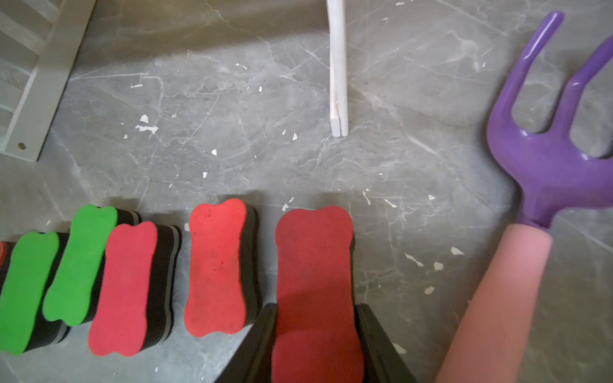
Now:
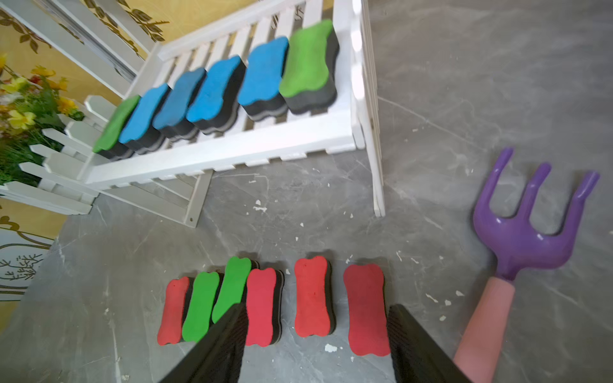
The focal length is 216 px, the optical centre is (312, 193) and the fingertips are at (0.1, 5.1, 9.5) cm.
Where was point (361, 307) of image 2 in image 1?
[305, 280]
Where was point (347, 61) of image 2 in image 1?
out of view
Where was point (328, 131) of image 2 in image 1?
out of view
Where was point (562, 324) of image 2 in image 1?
[606, 291]
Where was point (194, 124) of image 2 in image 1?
out of view
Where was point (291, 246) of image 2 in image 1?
[194, 186]
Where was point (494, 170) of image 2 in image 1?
[522, 57]
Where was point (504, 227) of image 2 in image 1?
[533, 147]
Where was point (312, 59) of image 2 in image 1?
out of view
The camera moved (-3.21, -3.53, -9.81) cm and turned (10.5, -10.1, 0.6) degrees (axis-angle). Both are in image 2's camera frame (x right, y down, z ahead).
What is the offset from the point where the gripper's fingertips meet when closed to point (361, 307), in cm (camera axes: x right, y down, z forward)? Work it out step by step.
Same point in image 1: (305, 280)
Lens distortion: small, but non-square pixels can throw off triangulation
Estimated depth ≈ 20.3 cm
Right of the camera ≈ 4.6 cm
Down from the camera ≈ 10.0 cm
From the fingertips = (right, down, depth) − fingertips = (4.6, 10.0, 20.3) − (0.1, 5.1, 9.5) = (4.5, 4.9, 10.8) cm
Between the fingers? no
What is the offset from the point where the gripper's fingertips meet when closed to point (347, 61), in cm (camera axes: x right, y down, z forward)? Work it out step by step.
Same point in image 1: out of view, so can't triangulate
Estimated depth ≈ 17.5 cm
Right of the camera ≈ 2.8 cm
Down from the camera ≈ -10.0 cm
From the fingertips = (right, down, depth) − fingertips = (2.8, -10.0, 17.5) − (0.1, 5.1, 9.5) = (2.7, -15.1, 8.0) cm
Between the fingers? no
